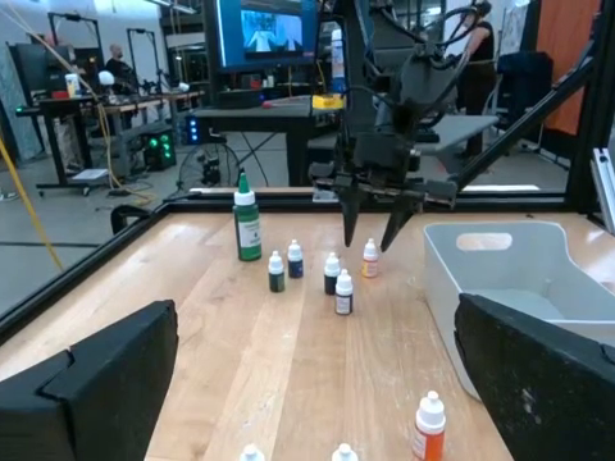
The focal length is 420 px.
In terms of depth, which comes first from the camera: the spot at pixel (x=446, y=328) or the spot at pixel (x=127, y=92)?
spot at pixel (x=446, y=328)
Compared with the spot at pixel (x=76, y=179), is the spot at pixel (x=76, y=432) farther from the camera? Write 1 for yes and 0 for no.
0
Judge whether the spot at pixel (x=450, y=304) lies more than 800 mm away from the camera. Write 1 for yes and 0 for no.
0
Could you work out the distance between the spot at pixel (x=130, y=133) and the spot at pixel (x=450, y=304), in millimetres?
4512
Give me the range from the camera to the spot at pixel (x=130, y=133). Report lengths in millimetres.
4251
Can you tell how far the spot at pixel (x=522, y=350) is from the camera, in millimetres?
84
